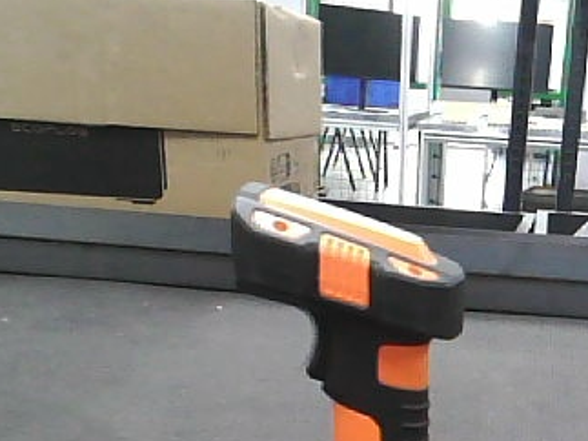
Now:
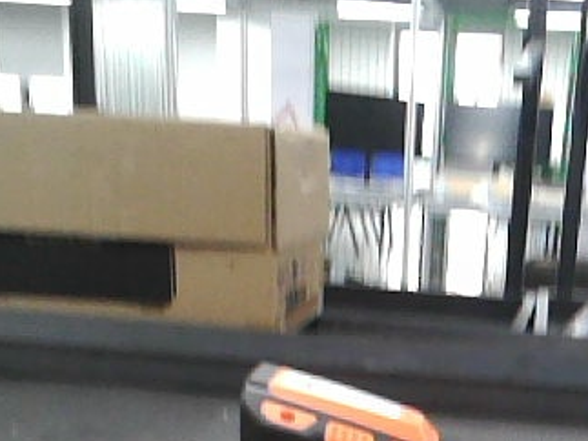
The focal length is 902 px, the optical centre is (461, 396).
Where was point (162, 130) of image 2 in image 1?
[149, 7]
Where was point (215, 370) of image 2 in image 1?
[209, 262]
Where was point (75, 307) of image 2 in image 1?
[64, 199]
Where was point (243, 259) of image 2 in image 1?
[235, 149]
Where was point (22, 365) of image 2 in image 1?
[12, 259]
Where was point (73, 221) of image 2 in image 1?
[60, 108]
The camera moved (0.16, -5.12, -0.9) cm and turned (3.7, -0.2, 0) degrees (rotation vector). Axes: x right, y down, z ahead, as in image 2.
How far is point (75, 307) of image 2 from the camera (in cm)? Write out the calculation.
Match in image 1: (64, 199)
Lens distortion: small
Corrected for the turn = (64, 199) rotated by (-3.7, 0.2, 0) degrees = (72, 260)
Disparity in y = 260 - 307 = -47 px
Pixels from centre = 260 - 396 = -136 px
Depth = (focal length · move down - pixels from centre · move ahead) / disparity = (902 · (-5.12) - (-136) · (-0.9)) / (-47) = (-4618.24 - 122.4) / (-47) = -4740.64 / (-47) = 100.9 cm
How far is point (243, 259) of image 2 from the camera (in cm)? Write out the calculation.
Match in image 1: (235, 149)
Lens distortion: small
Corrected for the turn = (235, 149) rotated by (-3.7, 0.2, 0) degrees = (242, 211)
Disparity in y = 211 - 259 = -48 px
Pixels from centre = 211 - 396 = -185 px
Depth = (focal length · move down - pixels from centre · move ahead) / disparity = (902 · (-5.12) - (-185) · (-0.9)) / (-48) = (-4618.24 - 166.5) / (-48) = -4784.74 / (-48) = 99.7 cm
